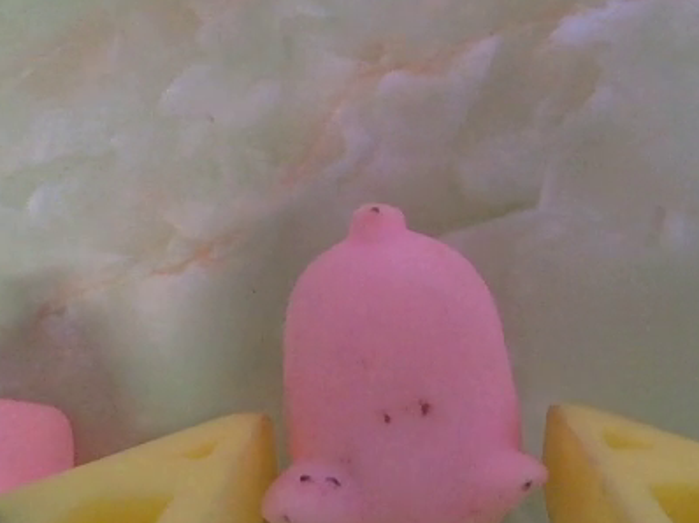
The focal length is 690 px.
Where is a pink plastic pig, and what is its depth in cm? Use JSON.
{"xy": [410, 471], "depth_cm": 7.9}
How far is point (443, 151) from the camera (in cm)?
11.2
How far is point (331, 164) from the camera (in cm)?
11.3
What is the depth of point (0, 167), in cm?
11.5
